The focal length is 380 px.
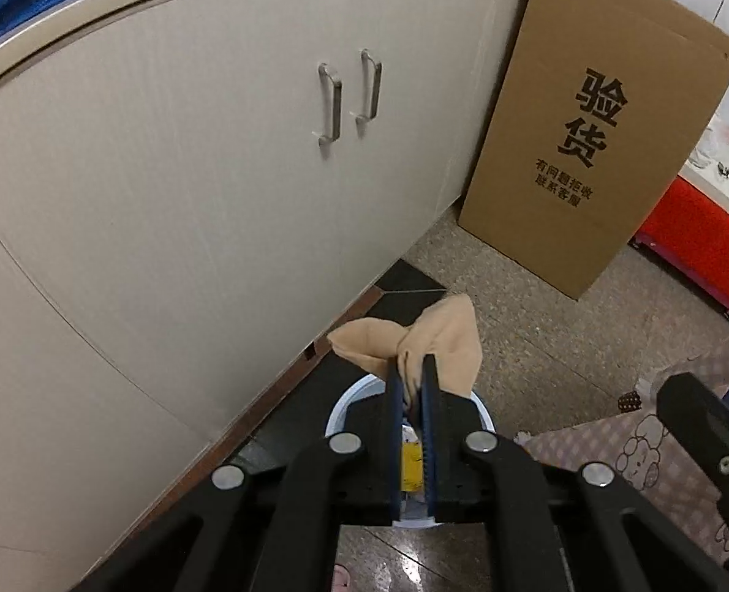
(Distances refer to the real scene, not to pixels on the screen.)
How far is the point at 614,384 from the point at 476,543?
0.554 m

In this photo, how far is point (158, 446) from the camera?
50.3 cm

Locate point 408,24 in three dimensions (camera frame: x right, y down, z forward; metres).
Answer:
(0.047, -0.347, 0.389)

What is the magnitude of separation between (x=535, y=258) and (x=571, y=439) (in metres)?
0.674

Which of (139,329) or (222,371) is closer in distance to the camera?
(139,329)

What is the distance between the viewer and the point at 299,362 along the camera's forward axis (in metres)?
0.820

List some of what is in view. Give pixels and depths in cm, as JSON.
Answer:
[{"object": "red box", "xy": [717, 248], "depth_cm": 82.0}]

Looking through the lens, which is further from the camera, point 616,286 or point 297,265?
point 616,286

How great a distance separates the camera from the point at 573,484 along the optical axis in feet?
0.204

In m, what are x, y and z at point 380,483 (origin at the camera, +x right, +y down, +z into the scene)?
(0.003, 0.039, 0.072)

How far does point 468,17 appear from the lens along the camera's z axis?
0.474 metres

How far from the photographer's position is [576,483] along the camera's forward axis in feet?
0.198

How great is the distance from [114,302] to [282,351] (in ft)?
1.343

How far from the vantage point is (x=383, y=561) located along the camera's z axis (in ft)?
2.000

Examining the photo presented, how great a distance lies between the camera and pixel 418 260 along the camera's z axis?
1015 millimetres

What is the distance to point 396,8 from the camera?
1.164ft

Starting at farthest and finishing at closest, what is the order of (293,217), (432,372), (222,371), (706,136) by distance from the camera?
1. (706,136)
2. (222,371)
3. (293,217)
4. (432,372)

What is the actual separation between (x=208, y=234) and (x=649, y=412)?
1.635 feet
